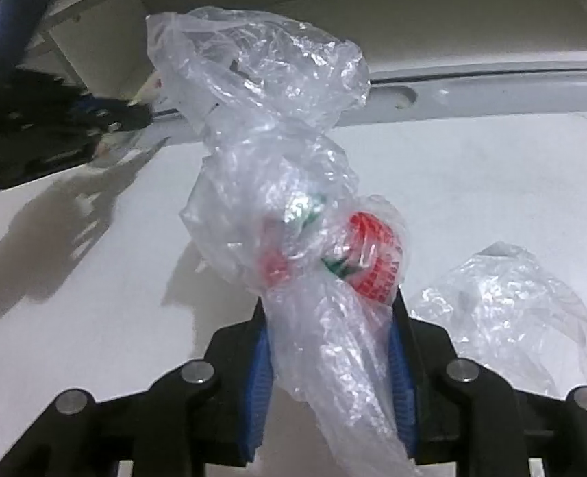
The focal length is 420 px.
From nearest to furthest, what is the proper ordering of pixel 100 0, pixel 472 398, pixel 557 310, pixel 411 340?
pixel 472 398
pixel 411 340
pixel 557 310
pixel 100 0

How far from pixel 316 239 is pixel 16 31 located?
0.165 meters

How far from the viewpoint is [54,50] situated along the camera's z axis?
1.146ft

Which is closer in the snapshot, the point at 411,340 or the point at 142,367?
the point at 411,340

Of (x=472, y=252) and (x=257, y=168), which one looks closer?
(x=257, y=168)

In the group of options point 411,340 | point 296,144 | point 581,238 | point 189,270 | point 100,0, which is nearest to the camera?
point 411,340

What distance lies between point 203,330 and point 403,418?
167mm

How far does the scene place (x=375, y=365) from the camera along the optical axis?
0.095 meters

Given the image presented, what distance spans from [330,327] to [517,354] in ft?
0.295

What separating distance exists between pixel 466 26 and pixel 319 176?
272 mm

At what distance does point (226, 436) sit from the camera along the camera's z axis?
0.230ft

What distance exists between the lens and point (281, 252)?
0.105 m

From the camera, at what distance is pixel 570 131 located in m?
0.208

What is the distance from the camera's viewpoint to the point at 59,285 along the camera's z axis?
292 millimetres

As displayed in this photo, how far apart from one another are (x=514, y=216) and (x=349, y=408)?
15.4cm

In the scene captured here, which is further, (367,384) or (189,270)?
(189,270)

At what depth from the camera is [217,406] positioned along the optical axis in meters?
0.078

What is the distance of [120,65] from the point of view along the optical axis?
16.81 inches

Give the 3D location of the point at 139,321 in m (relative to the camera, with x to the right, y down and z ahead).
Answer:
(-0.096, 0.053, 0.248)

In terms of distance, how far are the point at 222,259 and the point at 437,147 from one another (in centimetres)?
17.2

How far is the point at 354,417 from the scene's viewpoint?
9.4 cm

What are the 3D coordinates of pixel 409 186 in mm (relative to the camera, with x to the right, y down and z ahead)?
(66, -29, 230)

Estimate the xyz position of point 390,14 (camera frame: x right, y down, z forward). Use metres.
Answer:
(0.085, -0.200, 0.331)
